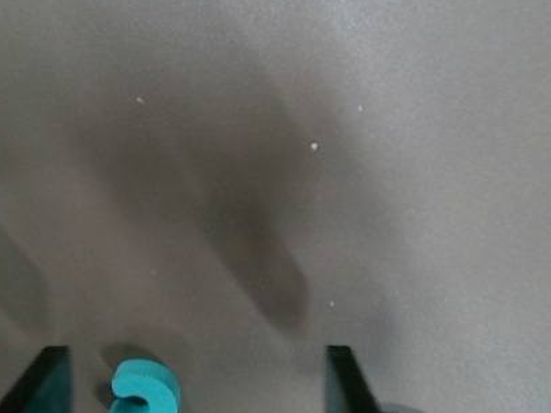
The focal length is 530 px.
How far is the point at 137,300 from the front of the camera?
0.528 feet

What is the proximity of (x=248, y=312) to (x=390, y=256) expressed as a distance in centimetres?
4.6

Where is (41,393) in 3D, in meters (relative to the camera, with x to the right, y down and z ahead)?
(-0.058, 0.047, 0.131)

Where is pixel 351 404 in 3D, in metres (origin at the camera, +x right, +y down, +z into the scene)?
(0.017, 0.045, 0.127)

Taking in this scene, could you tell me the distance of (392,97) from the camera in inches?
5.84

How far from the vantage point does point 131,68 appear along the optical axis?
140 mm

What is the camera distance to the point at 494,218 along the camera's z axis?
0.530 ft

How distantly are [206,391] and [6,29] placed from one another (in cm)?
12.4

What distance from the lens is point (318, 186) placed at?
15.4cm

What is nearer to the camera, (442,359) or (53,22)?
(53,22)

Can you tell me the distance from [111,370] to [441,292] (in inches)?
4.16

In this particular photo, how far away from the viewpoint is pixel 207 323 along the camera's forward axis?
165mm

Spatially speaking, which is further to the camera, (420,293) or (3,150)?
(420,293)

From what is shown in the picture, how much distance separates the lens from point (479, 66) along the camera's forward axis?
147 mm

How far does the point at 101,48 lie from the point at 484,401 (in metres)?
0.161

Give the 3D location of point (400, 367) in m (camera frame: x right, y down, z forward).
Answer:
(0.039, 0.051, 0.175)

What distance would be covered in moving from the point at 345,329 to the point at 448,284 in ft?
0.111

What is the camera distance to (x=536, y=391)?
0.595 feet

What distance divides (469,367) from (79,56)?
5.97 inches

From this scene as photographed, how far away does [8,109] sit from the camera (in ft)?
0.460

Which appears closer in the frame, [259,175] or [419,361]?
[259,175]
